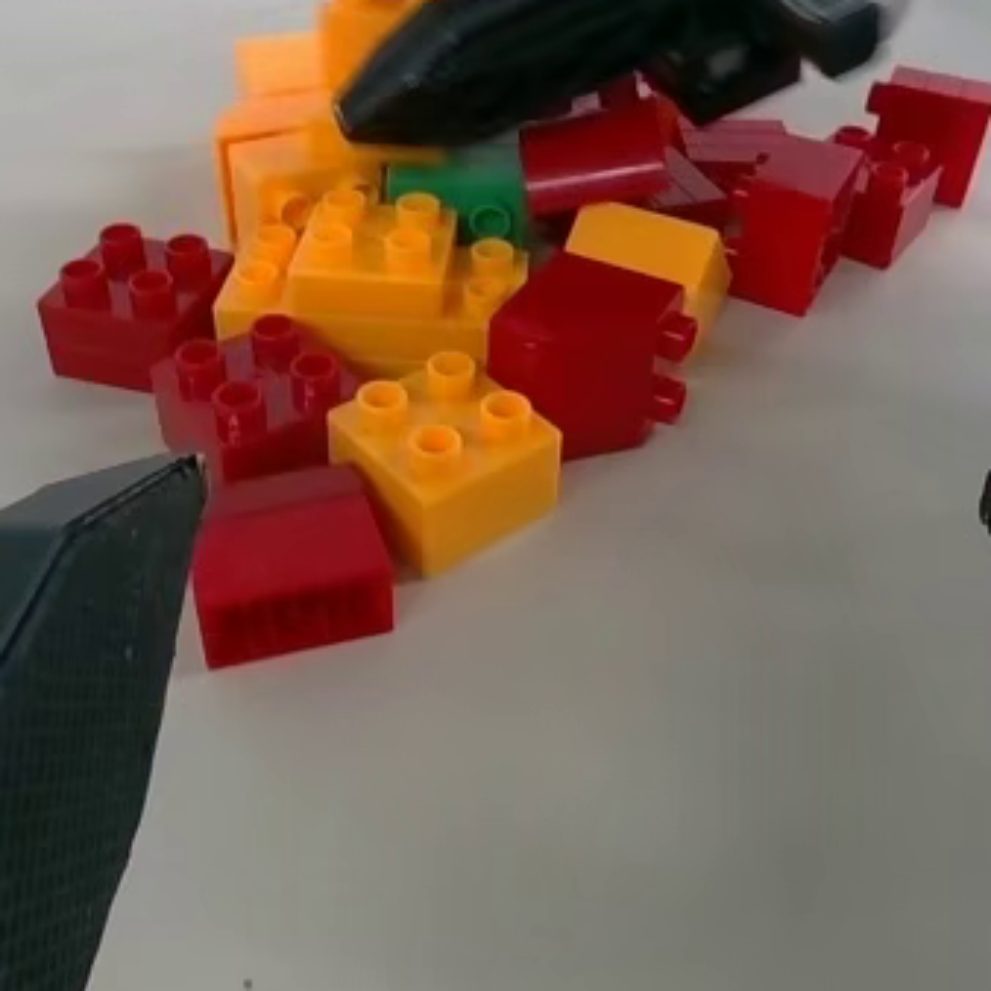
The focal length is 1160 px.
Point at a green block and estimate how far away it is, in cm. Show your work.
Position in the image: (479, 183)
Edges: (388, 194), (526, 194)
Size in pixels = 526 − 388 = 138 px
Actual size ≈ 3.0 cm
Distance from the camera = focal length × actual size / size in pixels = 1160 × 3.0 / 138 = 25.2 cm
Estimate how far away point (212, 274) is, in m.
0.241
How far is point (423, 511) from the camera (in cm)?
19.6
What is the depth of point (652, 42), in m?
0.238
